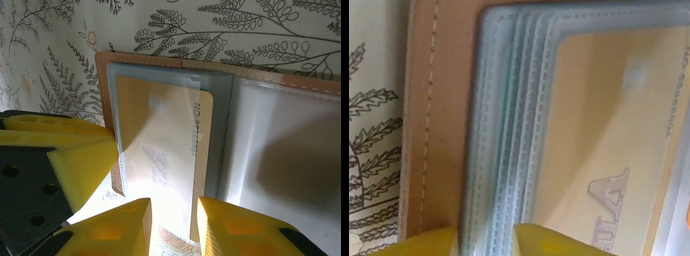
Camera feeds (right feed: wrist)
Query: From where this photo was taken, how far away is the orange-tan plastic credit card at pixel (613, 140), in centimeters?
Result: 11.0 centimeters
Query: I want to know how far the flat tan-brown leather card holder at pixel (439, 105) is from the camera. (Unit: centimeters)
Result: 8.0 centimeters
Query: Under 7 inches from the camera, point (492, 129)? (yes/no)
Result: Yes
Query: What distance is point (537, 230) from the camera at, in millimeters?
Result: 90 millimeters
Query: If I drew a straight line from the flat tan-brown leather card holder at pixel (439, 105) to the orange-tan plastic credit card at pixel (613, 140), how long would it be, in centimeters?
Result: 4.8 centimeters
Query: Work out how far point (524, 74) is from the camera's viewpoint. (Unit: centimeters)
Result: 8.5 centimeters
